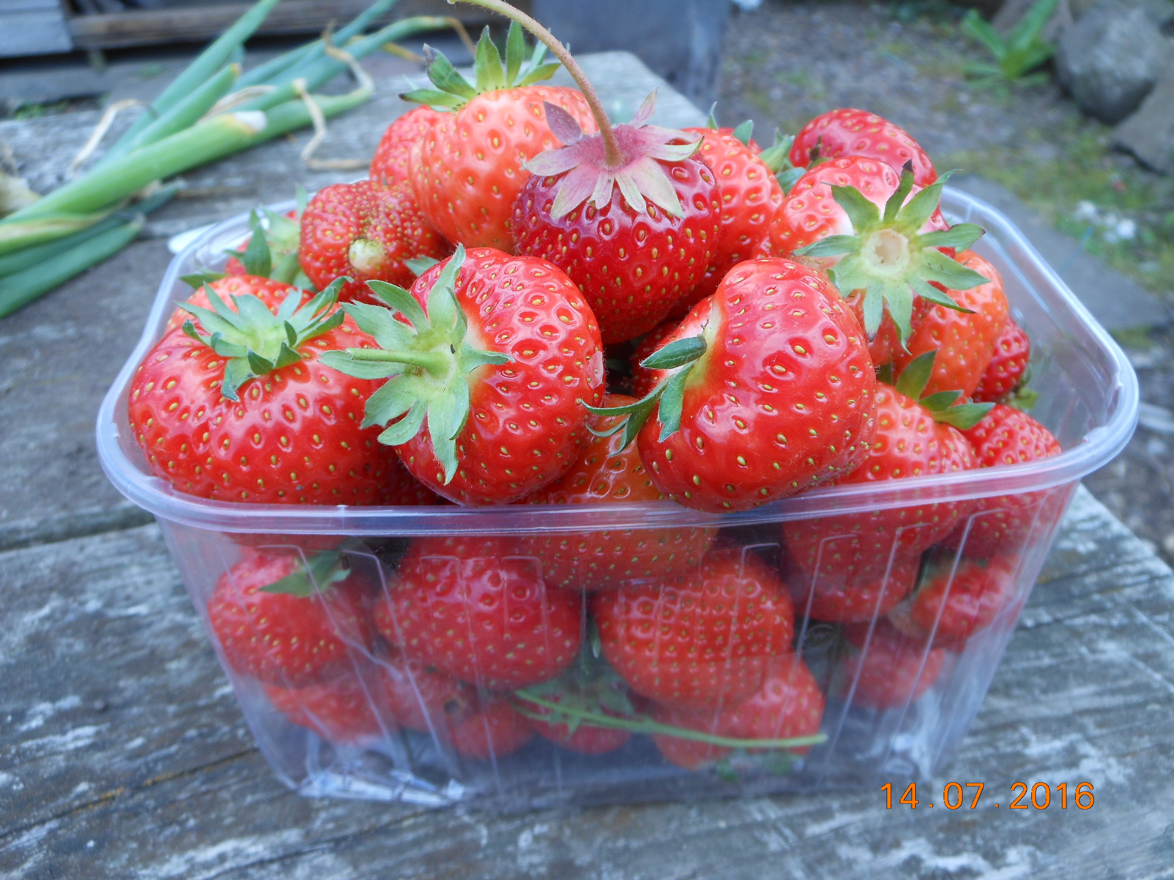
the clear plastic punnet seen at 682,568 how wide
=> 7 in or so.
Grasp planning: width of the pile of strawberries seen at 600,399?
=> Best guess: 7 in.
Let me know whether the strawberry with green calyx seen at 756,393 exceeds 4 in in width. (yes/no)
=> no
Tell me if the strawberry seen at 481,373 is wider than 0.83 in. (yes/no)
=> yes
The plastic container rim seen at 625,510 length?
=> About 7 in.
